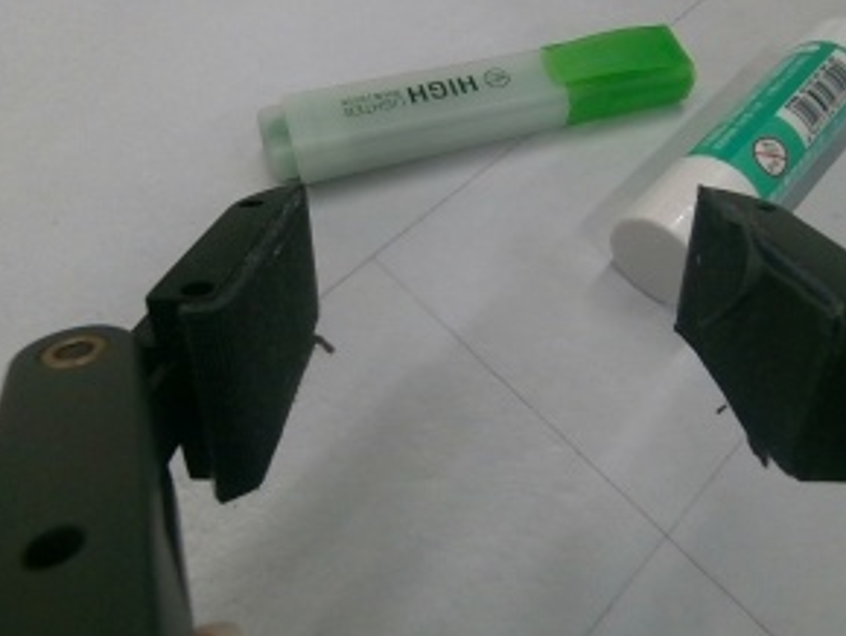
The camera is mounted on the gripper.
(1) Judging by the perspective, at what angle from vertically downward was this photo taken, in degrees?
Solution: 25
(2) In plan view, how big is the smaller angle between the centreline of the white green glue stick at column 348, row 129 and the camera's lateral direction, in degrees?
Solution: 16
